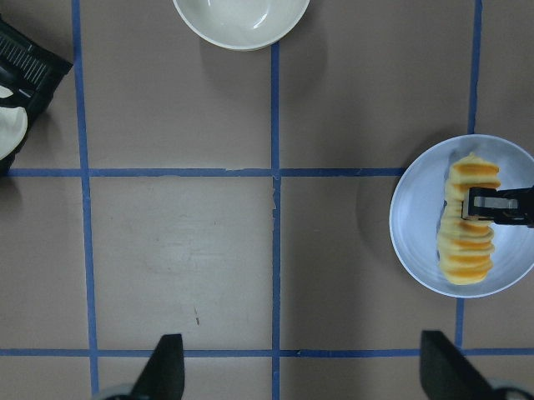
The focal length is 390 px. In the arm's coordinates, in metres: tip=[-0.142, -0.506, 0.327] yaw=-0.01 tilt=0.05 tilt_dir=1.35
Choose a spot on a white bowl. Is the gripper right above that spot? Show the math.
White bowl: pixel (230, 24)
Spot straight below the gripper: (278, 229)
Offset right in the picture ≈ -0.052 m
Offset up in the picture ≈ 0.247 m
Picture right, in the arm's axes = (cos(yaw), sin(yaw)) = (cos(-0.01), sin(-0.01)) = (1.000, -0.010)
Picture up, in the arm's axes = (-sin(yaw), cos(yaw)) = (0.010, 1.000)
Move = offset right × picture right + offset up × picture up = -0.052 × (1.000, -0.010) + 0.247 × (0.010, 1.000) = (-0.050, 0.248) m
Goal = tip + move = (-0.142, -0.506) + (-0.050, 0.248) = (-0.192, -0.258) m
Distance to move = √((-0.050)² + 0.248²) = 0.253 m
Lined up (within 0.02 m)? 0.253 ≥ 0.02, so no
